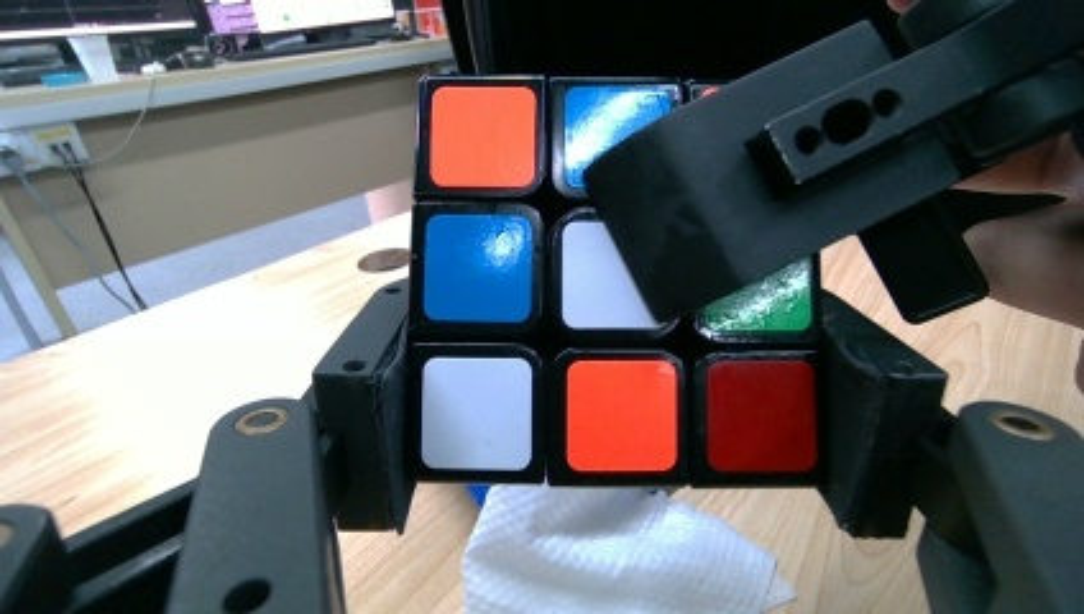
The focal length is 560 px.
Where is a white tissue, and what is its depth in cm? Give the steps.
Position in the image: (596, 551)
Endpoints: (469, 550), (760, 550)
Span in the image = 760 - 469 = 291 px
Physical span ≈ 10.3 cm
Depth = focal length · physical span / span in the image = 560 · 10.3 / 291 = 19.8 cm
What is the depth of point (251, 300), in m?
0.422
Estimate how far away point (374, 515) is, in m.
0.078
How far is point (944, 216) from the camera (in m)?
0.116
